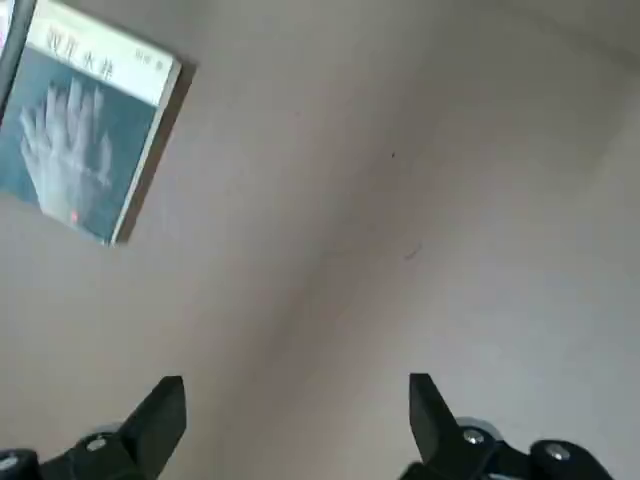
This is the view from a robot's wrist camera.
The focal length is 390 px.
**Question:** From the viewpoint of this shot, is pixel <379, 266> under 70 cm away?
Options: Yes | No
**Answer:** Yes

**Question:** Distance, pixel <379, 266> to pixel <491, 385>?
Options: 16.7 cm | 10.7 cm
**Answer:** 16.7 cm

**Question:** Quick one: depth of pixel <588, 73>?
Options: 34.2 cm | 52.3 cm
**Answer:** 34.2 cm

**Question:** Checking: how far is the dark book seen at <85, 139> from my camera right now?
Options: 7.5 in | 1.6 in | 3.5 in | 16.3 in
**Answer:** 16.3 in

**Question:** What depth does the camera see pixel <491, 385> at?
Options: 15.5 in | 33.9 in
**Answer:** 15.5 in

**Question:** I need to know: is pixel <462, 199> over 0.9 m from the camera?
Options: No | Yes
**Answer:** No

